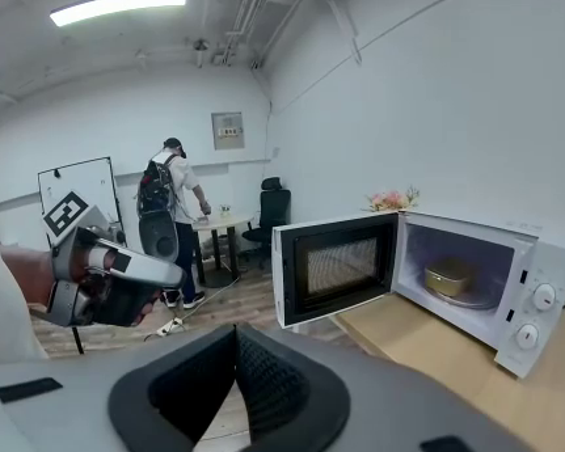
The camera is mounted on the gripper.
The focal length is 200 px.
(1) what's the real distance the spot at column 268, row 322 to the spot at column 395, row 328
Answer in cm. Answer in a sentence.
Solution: The spot at column 268, row 322 and the spot at column 395, row 328 sit about 128.3 cm from each other.
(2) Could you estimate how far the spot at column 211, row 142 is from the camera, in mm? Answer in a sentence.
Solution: The camera is separated from the spot at column 211, row 142 by 2565 mm.
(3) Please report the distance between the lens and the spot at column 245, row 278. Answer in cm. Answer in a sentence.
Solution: Seen from the camera, the spot at column 245, row 278 lies at a depth of 228.5 cm.
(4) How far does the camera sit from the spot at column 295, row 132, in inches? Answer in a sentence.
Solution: In camera coordinates, the spot at column 295, row 132 has a depth of 93.7 in.
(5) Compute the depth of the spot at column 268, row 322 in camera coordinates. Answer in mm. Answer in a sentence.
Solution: Relative to the camera, the spot at column 268, row 322 sits at a depth of 1529 mm.
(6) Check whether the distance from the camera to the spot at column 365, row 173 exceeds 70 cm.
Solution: yes
